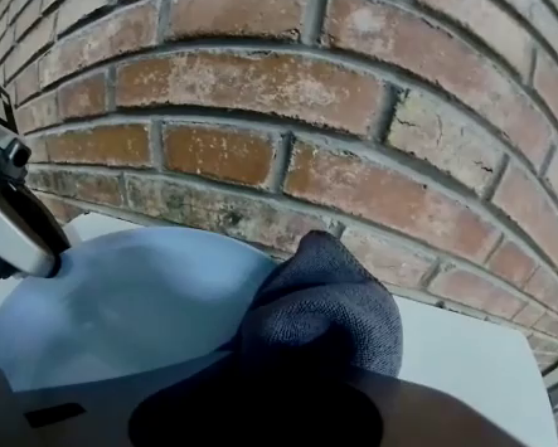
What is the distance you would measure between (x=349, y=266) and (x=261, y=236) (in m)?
0.105

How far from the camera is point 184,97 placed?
0.456 ft

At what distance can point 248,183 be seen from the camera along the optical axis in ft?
0.552

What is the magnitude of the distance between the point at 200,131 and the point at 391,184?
0.532ft

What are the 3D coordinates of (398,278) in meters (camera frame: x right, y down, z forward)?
(0.133, 0.056, 0.188)

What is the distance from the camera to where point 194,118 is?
147 millimetres

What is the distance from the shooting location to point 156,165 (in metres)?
0.172

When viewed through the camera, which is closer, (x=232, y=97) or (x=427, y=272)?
(x=232, y=97)

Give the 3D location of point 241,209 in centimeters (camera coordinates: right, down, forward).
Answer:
(-3.6, -1.4, 18.2)

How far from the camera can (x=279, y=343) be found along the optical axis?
0.082 metres

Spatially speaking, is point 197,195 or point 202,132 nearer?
point 202,132

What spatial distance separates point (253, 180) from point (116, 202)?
0.190 meters

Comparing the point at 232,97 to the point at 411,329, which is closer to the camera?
the point at 232,97

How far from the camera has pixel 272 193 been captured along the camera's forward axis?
0.169 m

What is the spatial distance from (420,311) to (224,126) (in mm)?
281

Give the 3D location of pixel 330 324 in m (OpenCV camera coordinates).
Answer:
(0.026, 0.047, 0.082)

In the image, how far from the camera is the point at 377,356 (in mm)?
74

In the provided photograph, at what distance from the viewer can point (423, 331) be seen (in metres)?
0.164

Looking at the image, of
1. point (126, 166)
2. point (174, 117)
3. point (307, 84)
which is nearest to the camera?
point (307, 84)

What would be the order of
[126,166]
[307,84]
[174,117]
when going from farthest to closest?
1. [126,166]
2. [174,117]
3. [307,84]

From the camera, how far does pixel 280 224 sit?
18.3 cm
